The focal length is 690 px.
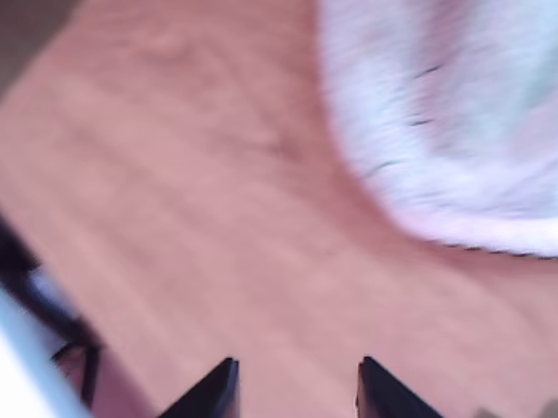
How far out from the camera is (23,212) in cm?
32.2

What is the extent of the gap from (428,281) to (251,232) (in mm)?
69

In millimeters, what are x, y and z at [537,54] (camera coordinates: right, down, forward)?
(71, -42, 192)

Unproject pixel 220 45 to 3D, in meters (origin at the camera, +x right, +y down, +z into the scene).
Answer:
(-0.023, -0.066, 0.282)

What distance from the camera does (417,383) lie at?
0.580 ft

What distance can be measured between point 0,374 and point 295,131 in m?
0.158

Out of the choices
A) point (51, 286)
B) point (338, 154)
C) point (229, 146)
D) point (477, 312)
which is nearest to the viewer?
point (477, 312)

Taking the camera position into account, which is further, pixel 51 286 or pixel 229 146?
pixel 51 286

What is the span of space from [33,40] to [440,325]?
29.4 cm

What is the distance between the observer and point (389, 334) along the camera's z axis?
187 millimetres

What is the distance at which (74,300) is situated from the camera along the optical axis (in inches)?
10.84

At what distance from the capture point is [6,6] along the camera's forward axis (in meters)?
0.419

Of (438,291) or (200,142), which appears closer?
(438,291)

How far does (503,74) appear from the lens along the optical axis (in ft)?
0.637

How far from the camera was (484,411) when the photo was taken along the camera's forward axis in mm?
164

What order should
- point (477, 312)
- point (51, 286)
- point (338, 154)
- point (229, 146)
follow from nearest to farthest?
point (477, 312) → point (338, 154) → point (229, 146) → point (51, 286)

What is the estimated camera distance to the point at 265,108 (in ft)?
0.826

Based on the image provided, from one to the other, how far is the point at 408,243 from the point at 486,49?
5.9cm

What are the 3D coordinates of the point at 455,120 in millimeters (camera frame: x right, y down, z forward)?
(50, -25, 197)

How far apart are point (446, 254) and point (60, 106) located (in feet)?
0.732

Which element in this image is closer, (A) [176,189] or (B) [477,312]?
(B) [477,312]

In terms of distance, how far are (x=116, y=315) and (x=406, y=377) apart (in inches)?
4.80

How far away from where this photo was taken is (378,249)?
0.654 feet
